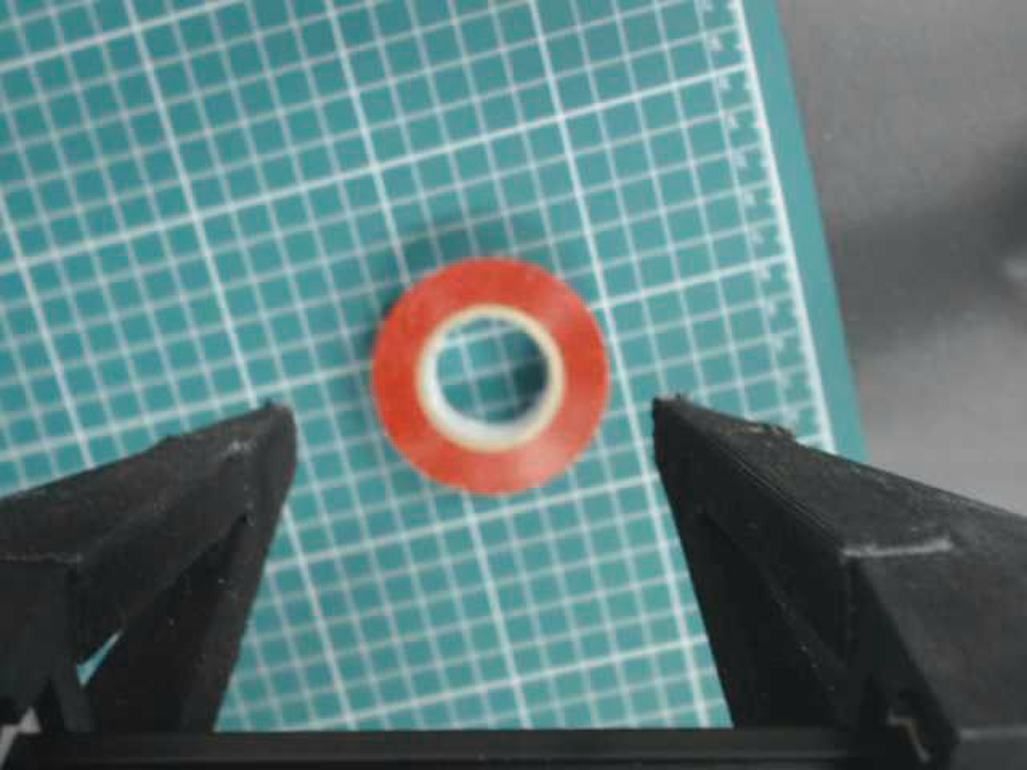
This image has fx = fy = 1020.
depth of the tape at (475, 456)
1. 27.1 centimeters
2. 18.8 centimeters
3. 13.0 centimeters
1. 27.1 centimeters

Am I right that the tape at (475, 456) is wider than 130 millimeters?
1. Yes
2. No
2. No

